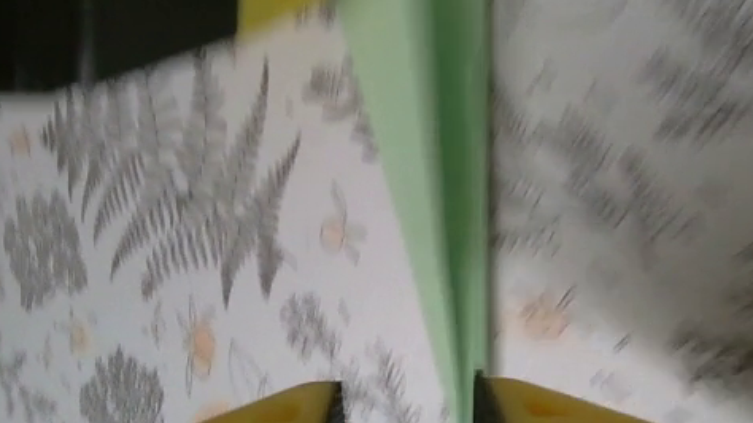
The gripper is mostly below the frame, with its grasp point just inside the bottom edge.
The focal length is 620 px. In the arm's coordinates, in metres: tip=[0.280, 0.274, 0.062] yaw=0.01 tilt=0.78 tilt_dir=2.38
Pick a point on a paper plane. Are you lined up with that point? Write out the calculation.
Paper plane: at (423, 93)
Spot straight below the gripper: (547, 344)
Gap right in the picture ~ -0.029 m
Gap up in the picture ~ 0.059 m
Picture right, in the arm's axes = (cos(yaw), sin(yaw)) = (cos(0.01), sin(0.01)) = (1.000, 0.010)
Picture up, in the arm's axes = (-sin(yaw), cos(yaw)) = (-0.010, 1.000)
Move = gap right * picture right + gap up * picture up = -0.029 * (1.000, 0.010) + 0.059 * (-0.010, 1.000) = (-0.030, 0.059) m
New position = tip + move = (0.280, 0.274) + (-0.030, 0.059) = (0.250, 0.333) m
Length of the move = sqrt((-0.030)**2 + 0.059**2) = 0.066 m
Lined up (within 0.02 m)? 0.066 >= 0.02, so no
